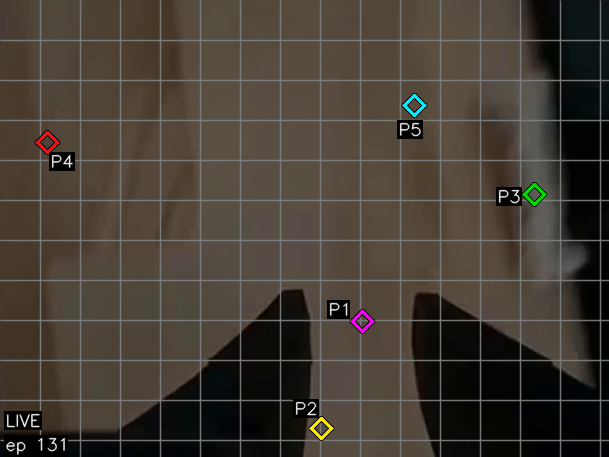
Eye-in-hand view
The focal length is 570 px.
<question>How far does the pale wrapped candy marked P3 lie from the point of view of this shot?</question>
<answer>The pale wrapped candy marked P3 is at a depth of 21.1 cm.</answer>
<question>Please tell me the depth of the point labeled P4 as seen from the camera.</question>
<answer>Relative to the camera, the point labeled P4 sits at a depth of 16.9 cm.</answer>
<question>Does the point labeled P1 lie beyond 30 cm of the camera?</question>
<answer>no</answer>
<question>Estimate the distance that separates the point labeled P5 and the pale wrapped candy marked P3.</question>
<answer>The estimated distance from the pale wrapped candy marked P3 to the point labeled P5 is 5.7 cm.</answer>
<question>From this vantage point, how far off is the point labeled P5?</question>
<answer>The distance from the camera to the point labeled P5 is 21.4 cm.</answer>
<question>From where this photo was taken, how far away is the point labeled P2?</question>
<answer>The camera is separated from the point labeled P2 by 18.6 cm.</answer>
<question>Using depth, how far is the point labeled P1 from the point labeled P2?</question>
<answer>The segment joining the point labeled P1 and the point labeled P2 has a length of 3.8 cm.</answer>
